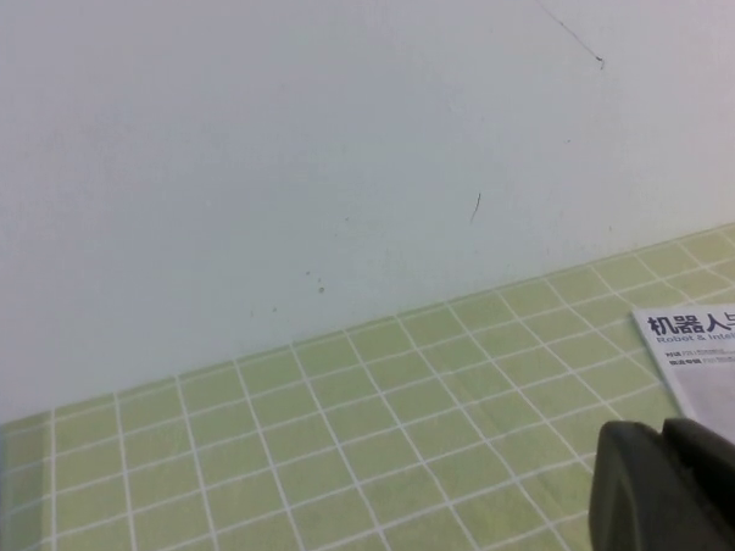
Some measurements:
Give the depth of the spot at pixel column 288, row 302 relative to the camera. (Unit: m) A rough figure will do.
approximately 0.64 m
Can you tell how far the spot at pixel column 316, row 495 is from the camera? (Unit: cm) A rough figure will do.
approximately 51 cm
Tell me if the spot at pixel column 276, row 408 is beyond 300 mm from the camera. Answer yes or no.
yes
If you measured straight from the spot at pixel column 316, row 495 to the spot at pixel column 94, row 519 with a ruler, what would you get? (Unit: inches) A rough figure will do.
approximately 6 in
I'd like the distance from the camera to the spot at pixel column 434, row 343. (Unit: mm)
approximately 648 mm
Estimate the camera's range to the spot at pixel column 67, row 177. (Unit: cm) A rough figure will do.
approximately 52 cm
